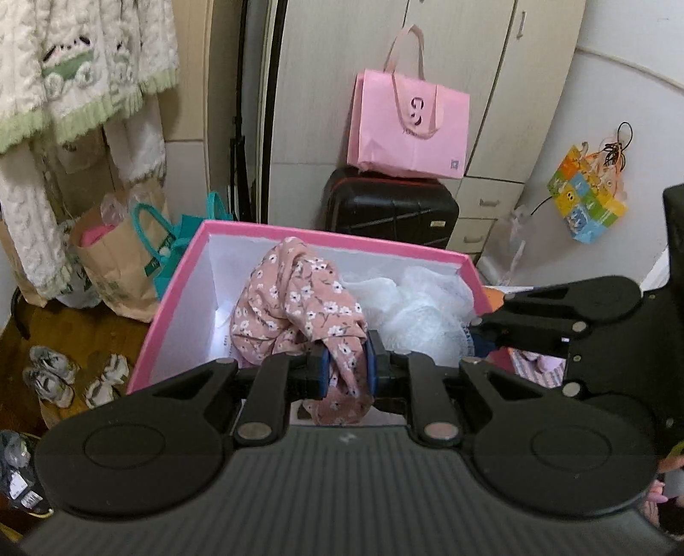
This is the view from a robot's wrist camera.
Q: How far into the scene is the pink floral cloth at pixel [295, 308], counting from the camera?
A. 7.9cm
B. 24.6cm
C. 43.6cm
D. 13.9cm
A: D.
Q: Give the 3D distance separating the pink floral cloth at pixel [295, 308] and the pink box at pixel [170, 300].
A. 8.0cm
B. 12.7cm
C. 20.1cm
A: A.
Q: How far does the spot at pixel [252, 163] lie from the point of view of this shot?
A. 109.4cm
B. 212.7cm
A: A.
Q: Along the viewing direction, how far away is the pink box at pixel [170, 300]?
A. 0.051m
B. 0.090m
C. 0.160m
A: C.
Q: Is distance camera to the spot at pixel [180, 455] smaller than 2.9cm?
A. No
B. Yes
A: A.
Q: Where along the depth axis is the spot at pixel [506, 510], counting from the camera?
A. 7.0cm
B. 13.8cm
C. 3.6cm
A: C.
